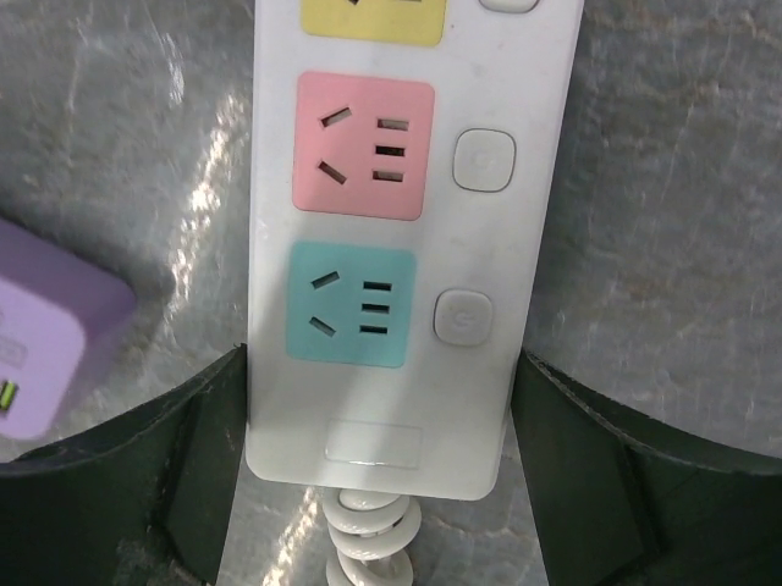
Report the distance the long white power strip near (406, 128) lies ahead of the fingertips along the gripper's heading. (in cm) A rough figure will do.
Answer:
2 cm or so.
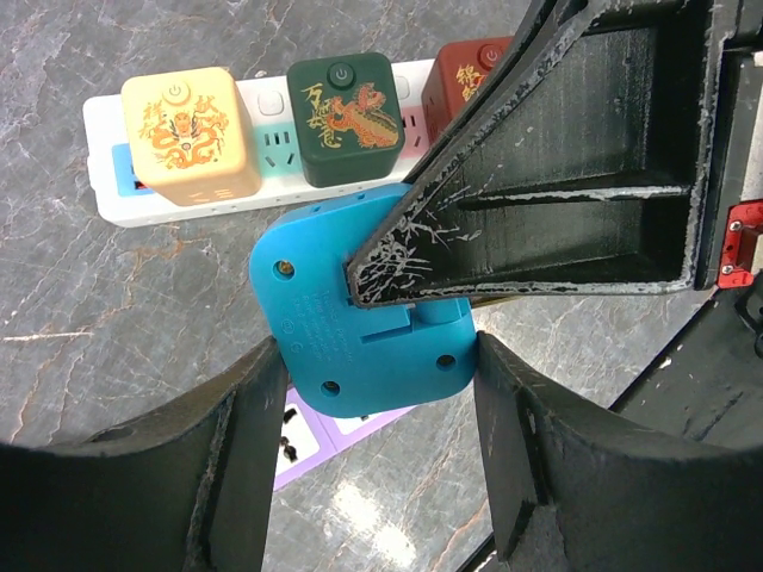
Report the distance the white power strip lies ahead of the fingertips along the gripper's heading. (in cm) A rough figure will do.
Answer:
21 cm or so.
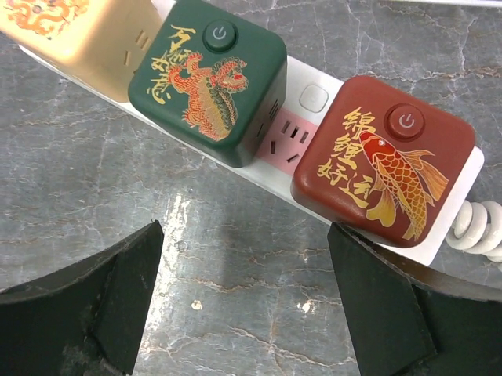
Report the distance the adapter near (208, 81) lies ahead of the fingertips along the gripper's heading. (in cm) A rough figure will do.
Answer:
4 cm or so.
